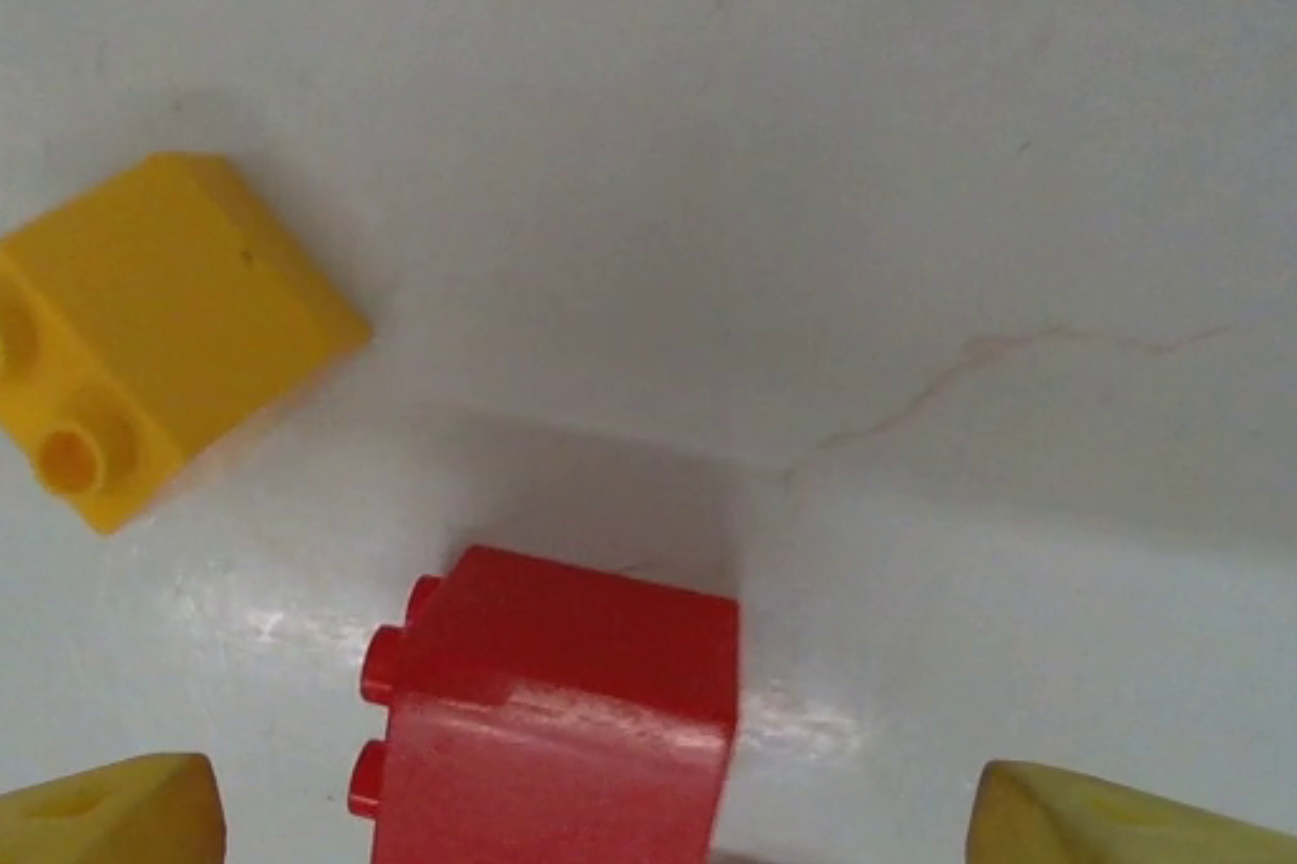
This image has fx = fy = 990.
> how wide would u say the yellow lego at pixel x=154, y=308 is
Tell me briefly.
I'd put it at 4.0 centimetres.
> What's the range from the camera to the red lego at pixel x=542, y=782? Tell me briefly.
Close to 10.9 centimetres.
